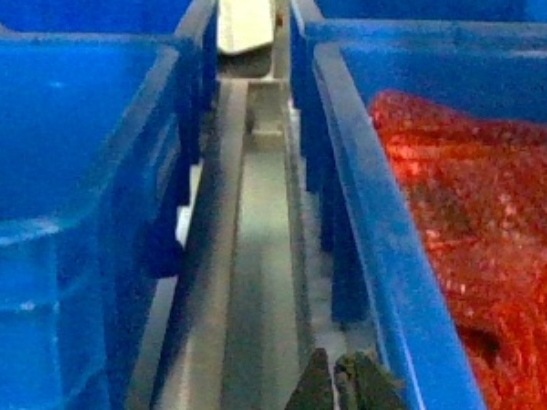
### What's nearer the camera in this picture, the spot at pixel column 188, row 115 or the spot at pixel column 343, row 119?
Looks like the spot at pixel column 343, row 119.

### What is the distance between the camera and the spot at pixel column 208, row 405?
I'd say 38.9 cm.

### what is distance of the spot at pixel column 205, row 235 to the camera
That's 56.2 cm.

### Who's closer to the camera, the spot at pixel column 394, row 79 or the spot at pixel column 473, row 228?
The spot at pixel column 473, row 228.

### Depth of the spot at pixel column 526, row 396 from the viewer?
Close to 26.9 cm.

